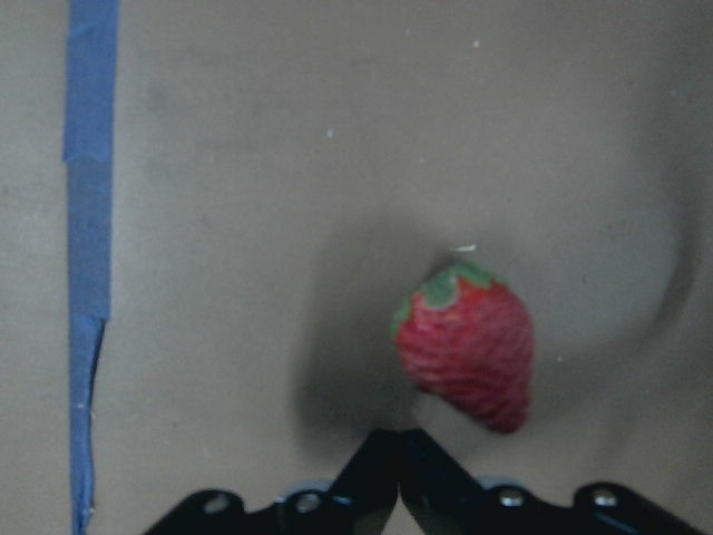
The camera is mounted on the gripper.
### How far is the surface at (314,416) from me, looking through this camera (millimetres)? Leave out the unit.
145

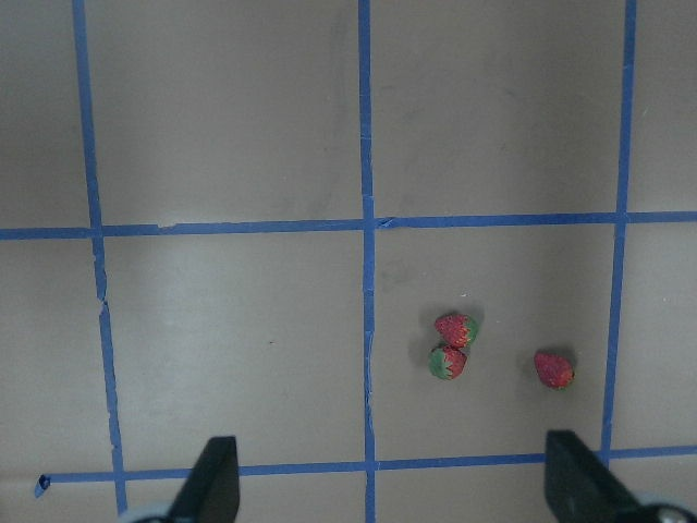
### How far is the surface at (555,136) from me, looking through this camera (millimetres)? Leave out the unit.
456

